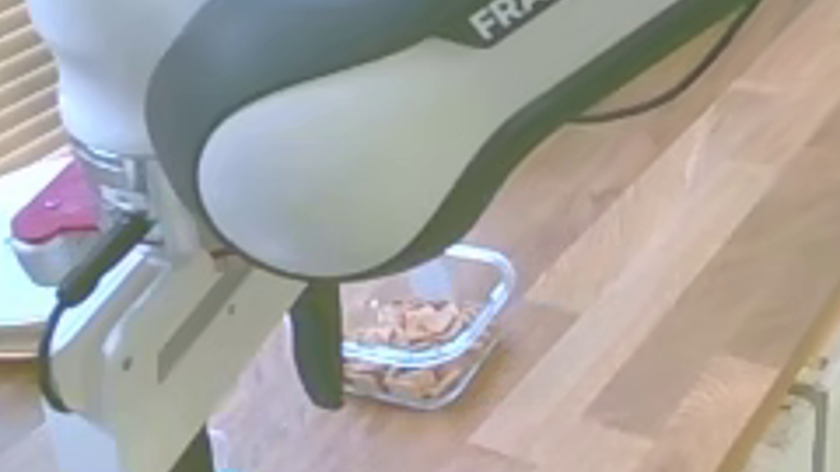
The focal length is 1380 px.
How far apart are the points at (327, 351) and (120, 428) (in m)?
0.167
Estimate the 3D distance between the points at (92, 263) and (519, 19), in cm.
21.9
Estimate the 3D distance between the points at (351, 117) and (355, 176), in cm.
1.7
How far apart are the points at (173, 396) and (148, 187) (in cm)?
8.7
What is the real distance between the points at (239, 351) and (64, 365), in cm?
9.4
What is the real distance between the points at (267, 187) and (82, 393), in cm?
16.7
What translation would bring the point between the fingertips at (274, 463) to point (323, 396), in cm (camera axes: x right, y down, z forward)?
2.0, -2.7, 2.3
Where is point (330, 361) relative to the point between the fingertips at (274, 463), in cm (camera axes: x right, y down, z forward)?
2.5, -4.7, 0.8
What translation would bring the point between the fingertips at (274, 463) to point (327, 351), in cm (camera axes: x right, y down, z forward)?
2.4, -5.3, 0.3
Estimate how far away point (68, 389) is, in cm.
48.9
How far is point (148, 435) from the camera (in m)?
0.516
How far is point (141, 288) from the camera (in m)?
0.504
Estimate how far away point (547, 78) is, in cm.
36.3
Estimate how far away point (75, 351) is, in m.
0.488
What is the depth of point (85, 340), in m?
0.489
